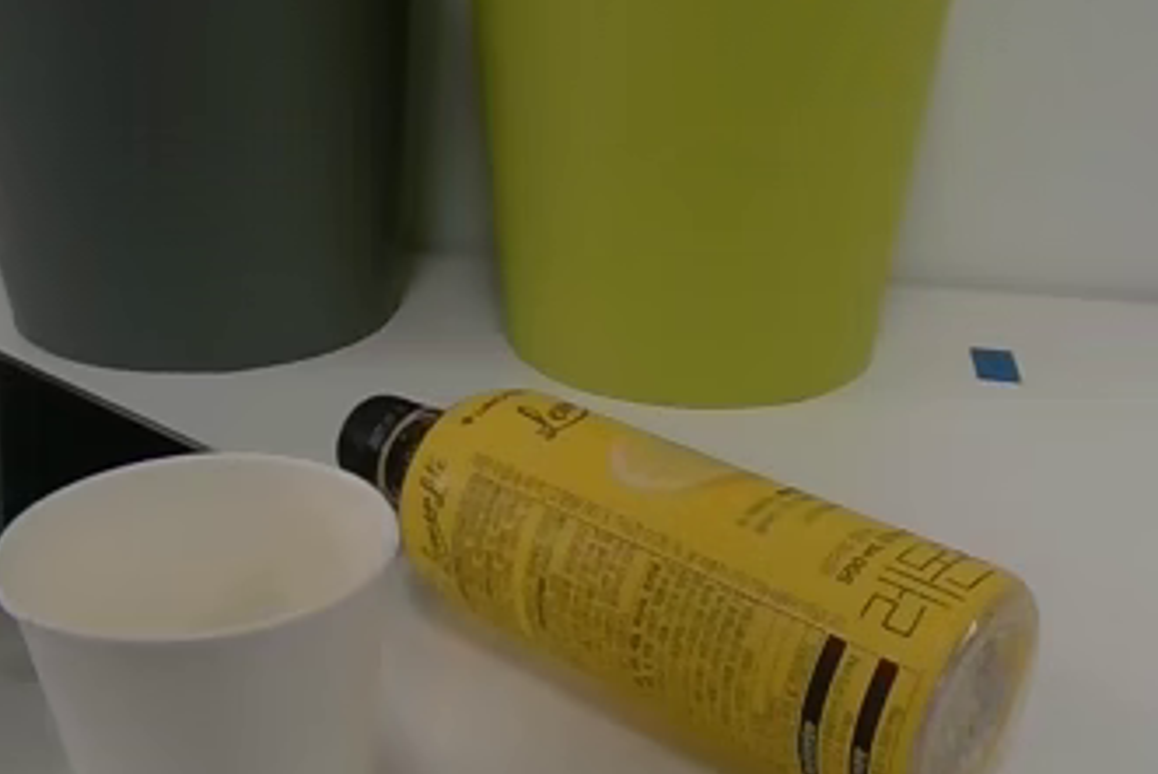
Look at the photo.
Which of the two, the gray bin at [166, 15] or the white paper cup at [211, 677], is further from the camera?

The gray bin.

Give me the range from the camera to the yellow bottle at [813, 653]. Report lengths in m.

0.295 m.

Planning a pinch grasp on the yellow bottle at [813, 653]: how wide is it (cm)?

6.3 cm.

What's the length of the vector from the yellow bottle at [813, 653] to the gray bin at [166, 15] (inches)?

12.9 in.

